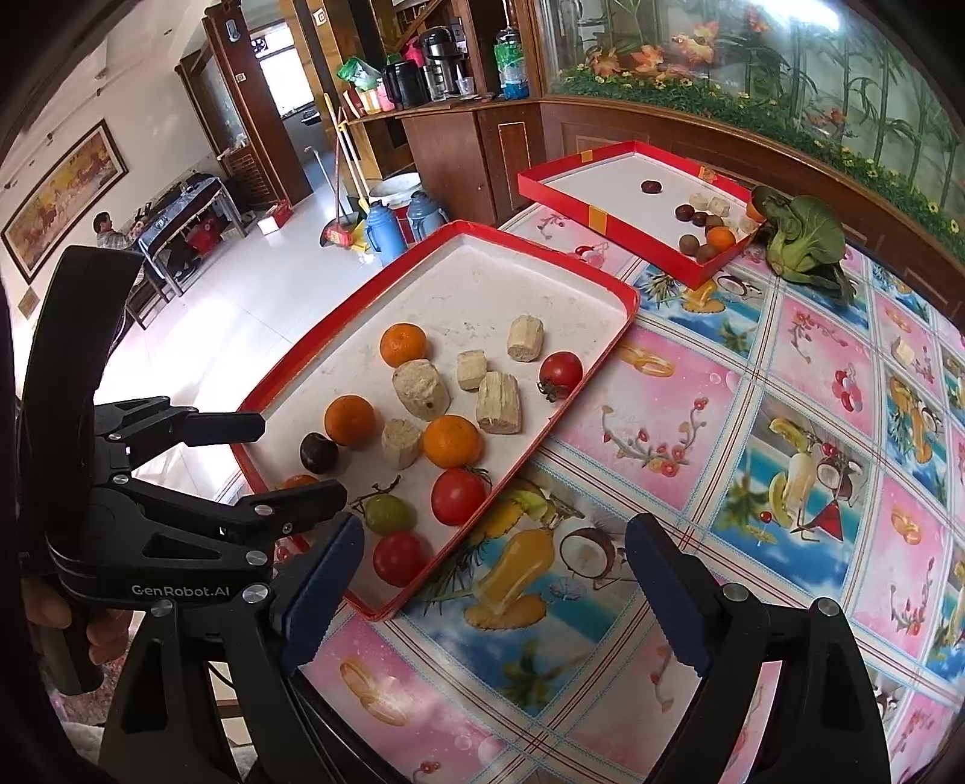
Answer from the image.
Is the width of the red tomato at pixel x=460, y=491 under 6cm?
yep
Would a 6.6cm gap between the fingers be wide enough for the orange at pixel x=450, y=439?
yep
